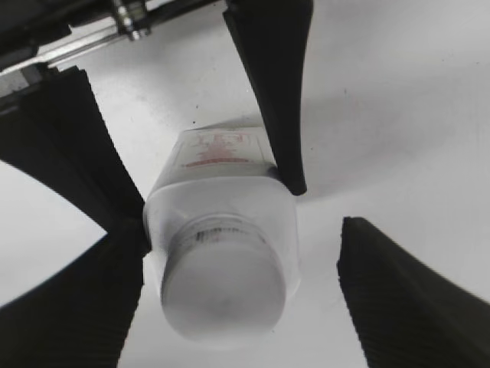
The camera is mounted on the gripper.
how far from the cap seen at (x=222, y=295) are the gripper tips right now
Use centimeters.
From the fingertips, the distance to the cap seen at (x=222, y=295) comes to 1.6 cm.
